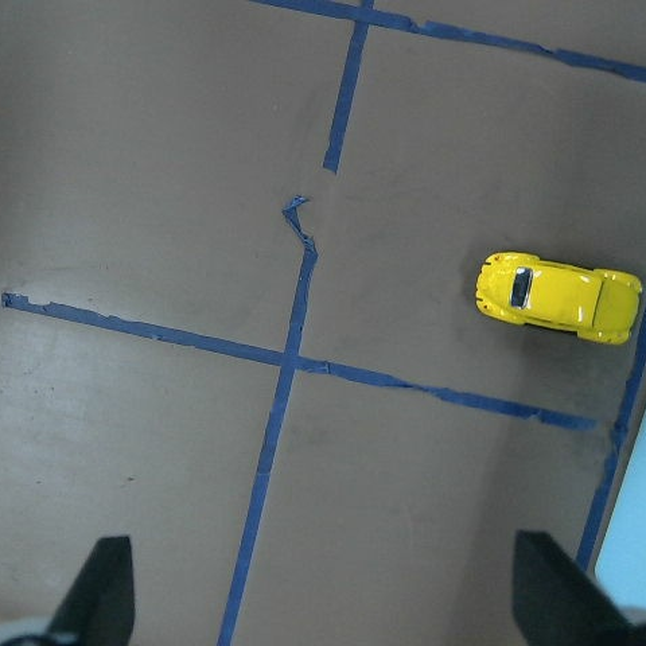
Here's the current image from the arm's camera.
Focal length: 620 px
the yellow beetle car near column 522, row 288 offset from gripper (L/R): Right by 147 millimeters.
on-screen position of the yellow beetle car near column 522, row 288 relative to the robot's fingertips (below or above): Above.
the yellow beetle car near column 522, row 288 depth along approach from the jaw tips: 246 millimeters.
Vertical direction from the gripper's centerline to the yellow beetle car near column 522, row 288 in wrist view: Up.
